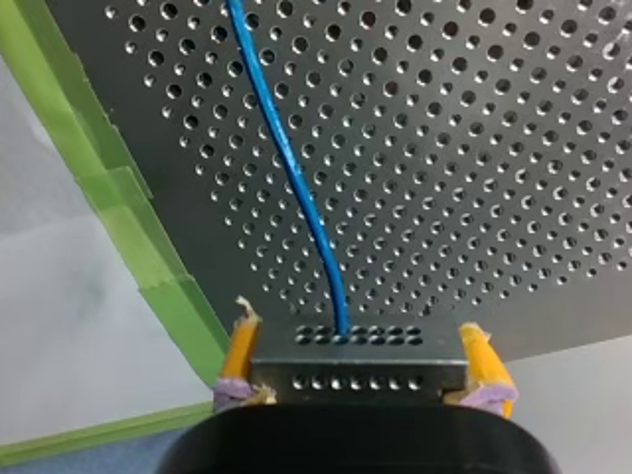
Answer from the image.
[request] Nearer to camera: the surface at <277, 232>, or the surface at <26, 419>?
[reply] the surface at <277, 232>
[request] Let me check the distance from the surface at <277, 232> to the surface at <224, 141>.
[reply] about 7.1 centimeters
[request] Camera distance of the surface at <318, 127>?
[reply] about 36.5 centimeters
